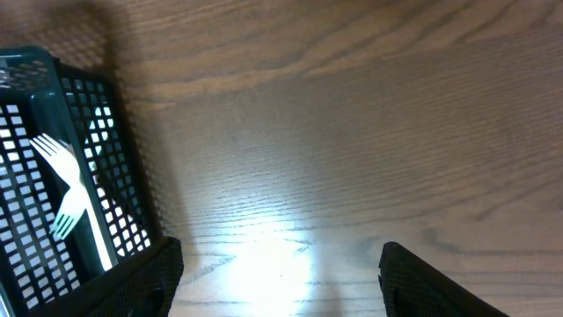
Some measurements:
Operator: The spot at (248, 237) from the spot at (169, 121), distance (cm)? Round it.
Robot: 15 centimeters.
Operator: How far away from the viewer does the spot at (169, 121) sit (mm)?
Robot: 309 millimeters.
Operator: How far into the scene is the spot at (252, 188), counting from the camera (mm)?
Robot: 313 millimeters.
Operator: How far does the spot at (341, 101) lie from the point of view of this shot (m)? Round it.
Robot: 0.29 meters.
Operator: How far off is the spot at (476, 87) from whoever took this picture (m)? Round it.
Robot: 0.27 meters.
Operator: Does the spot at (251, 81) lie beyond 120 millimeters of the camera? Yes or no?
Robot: Yes.
